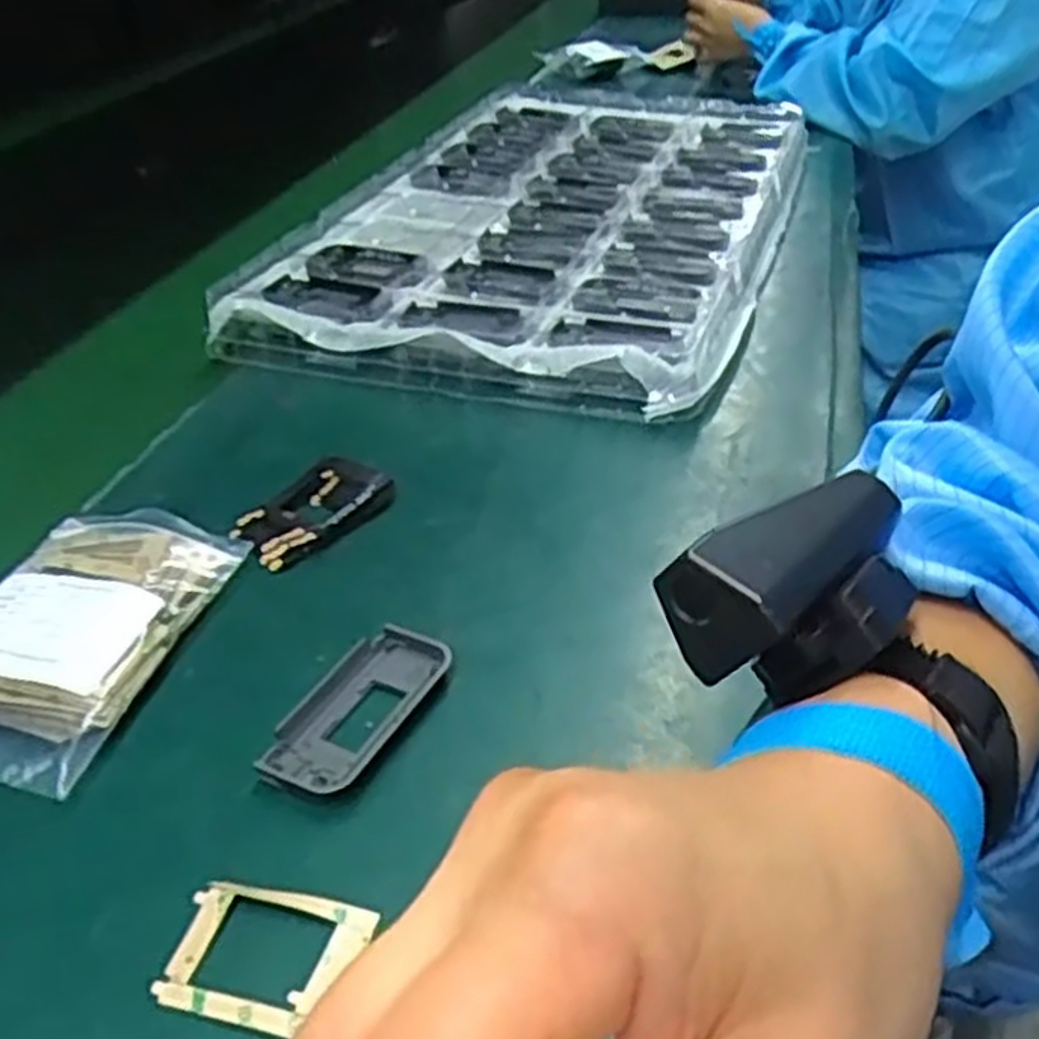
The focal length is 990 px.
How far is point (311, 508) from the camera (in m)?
0.452
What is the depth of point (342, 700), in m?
0.354
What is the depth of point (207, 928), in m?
0.281
